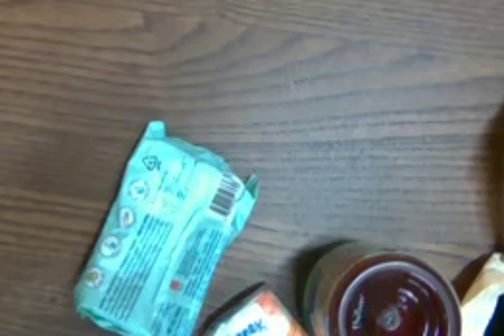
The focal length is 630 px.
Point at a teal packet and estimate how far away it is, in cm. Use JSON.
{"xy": [181, 206], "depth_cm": 36.7}
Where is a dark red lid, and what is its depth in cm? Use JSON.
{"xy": [397, 319], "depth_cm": 29.5}
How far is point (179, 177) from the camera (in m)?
0.369
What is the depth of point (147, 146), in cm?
37.5
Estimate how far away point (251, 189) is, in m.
0.380
